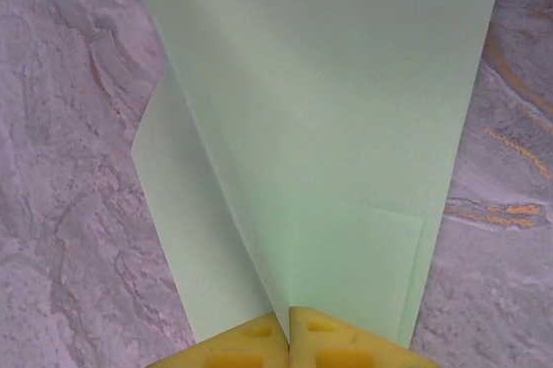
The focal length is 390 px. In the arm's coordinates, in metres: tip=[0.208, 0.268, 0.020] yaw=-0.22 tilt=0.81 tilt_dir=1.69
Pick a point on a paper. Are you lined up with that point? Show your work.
Paper: pixel (325, 58)
Going straight down, the gripper lands at: (296, 328)
Gap right in the picture ≈ 0.012 m
Gap up in the picture ≈ 0.073 m
Picture right, in the arm's axes = (cos(yaw), sin(yaw)) = (cos(-0.22), sin(-0.22)) = (0.976, -0.218)
Picture up, in the arm's axes = (-sin(yaw), cos(yaw)) = (0.218, 0.976)
Move = gap right × picture right + gap up × picture up = 0.012 × (0.976, -0.218) + 0.073 × (0.218, 0.976) = (0.028, 0.069) m
New position = tip + move = (0.208, 0.268) + (0.028, 0.069) = (0.236, 0.337) m
Distance to move = √(0.028² + 0.069²) = 0.074 m
Lined up (within 0.02 m)? 0.074 ≥ 0.02, so no
